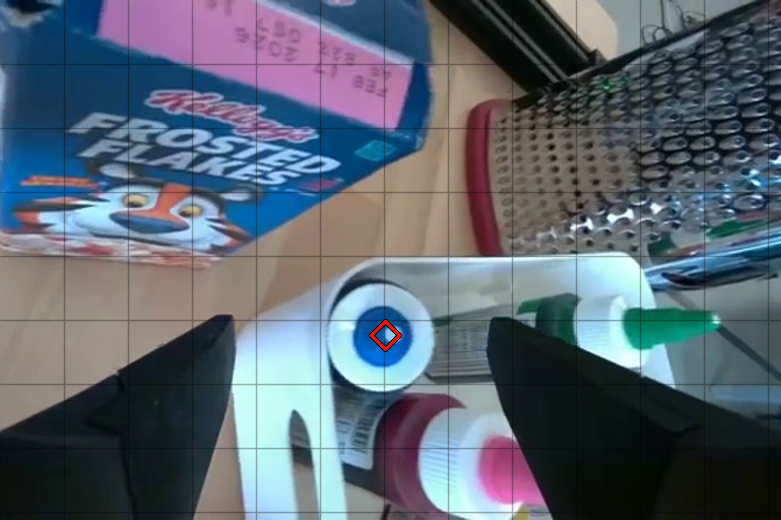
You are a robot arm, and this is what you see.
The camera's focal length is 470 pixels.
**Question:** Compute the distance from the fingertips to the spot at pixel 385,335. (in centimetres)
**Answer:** 2.3 centimetres

